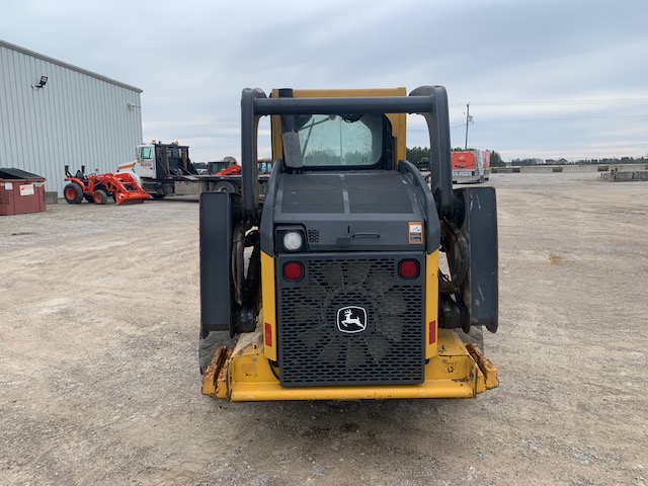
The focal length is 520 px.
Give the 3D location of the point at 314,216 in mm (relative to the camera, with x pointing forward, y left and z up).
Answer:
(3094, 58, 161)

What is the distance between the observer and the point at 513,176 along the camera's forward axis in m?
53.1

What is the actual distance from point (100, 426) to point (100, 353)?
1.47 metres

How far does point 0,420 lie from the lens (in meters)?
3.65

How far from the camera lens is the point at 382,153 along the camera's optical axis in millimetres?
4348

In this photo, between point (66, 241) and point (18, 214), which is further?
point (18, 214)

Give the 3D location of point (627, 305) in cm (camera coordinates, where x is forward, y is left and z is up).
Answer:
(636, -373, -77)

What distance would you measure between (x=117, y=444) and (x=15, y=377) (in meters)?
1.65

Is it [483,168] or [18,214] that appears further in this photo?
[483,168]

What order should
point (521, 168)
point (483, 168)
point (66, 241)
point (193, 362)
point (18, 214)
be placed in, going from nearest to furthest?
1. point (193, 362)
2. point (66, 241)
3. point (18, 214)
4. point (483, 168)
5. point (521, 168)

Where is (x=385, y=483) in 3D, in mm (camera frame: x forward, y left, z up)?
(2910, -345, -1355)

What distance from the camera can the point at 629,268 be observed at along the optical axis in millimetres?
8367

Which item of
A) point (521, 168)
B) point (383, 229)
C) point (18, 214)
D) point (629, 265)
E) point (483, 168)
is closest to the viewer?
point (383, 229)

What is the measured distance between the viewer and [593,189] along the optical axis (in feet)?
91.1

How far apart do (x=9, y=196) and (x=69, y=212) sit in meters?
2.08

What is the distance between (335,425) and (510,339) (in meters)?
2.45

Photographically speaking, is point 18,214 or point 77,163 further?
point 77,163

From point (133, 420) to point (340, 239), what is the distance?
203 cm

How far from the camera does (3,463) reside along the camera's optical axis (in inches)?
124

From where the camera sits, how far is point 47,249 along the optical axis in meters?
10.6

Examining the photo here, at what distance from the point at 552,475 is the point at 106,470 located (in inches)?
103

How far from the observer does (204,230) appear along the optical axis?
10.9 ft

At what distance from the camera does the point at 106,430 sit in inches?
139
